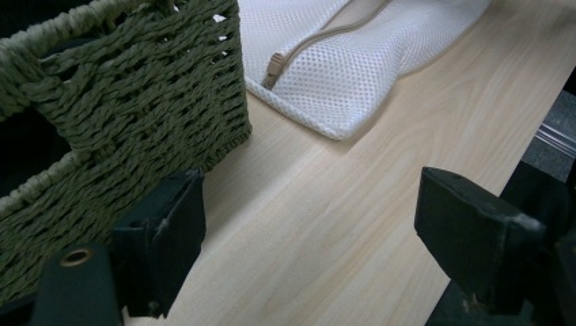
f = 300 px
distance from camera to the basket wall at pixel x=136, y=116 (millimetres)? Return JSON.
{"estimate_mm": 131}
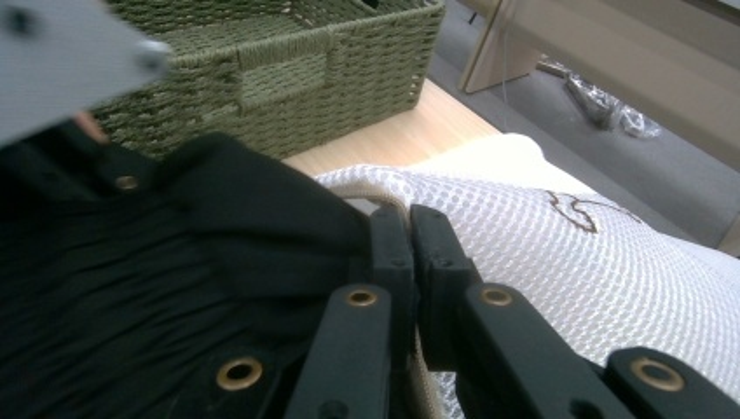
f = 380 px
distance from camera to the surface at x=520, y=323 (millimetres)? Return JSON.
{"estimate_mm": 62}
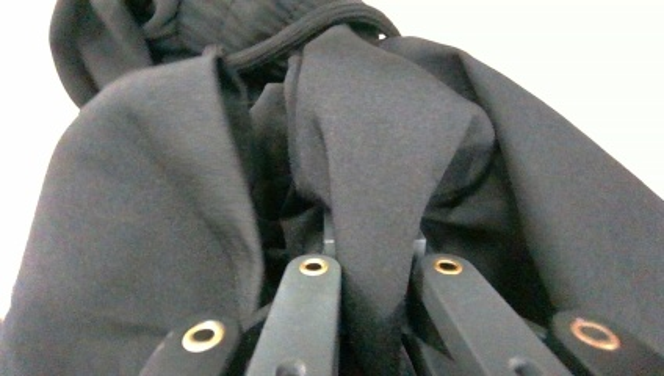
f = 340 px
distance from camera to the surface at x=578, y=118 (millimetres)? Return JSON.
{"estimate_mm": 227}
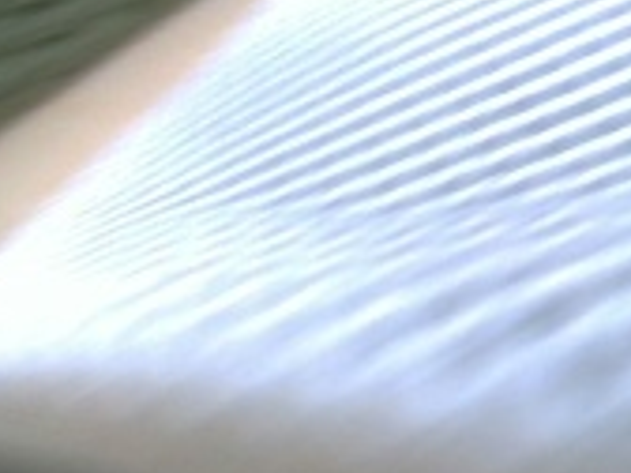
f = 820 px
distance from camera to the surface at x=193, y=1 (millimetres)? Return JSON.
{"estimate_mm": 237}
